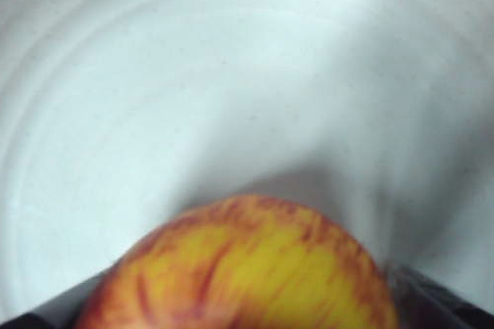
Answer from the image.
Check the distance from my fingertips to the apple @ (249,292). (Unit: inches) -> 2.3 inches
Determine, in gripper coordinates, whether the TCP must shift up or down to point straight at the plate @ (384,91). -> up
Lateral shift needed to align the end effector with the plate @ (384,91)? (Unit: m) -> right 0.035 metres
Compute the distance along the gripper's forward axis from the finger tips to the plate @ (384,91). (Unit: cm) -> 1.2 centimetres
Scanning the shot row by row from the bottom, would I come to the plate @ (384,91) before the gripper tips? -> no
